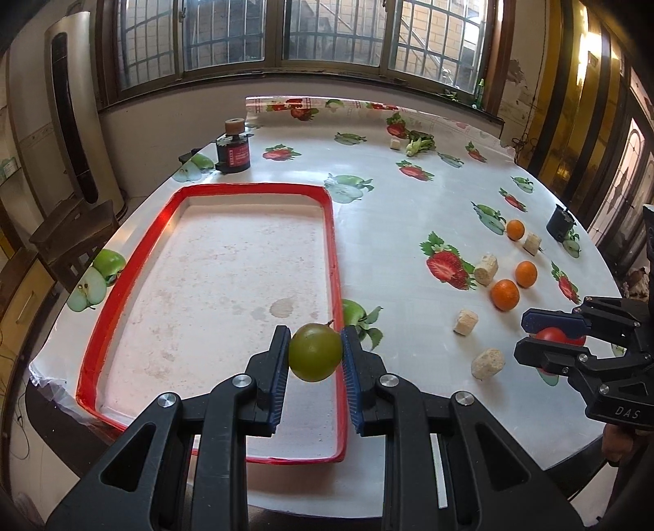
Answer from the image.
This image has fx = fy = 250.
Find which of the smooth green fruit at <315, 352> and point <223, 206> lies farther from the camera. point <223, 206>
For my depth test, please say which of point <220, 219> and point <351, 272> is the farther object. point <220, 219>
What's the distance from my viewpoint to point <145, 172>? approx. 154.4 cm
If you measured from the camera, would point <171, 327> or point <176, 187> be closer? point <171, 327>
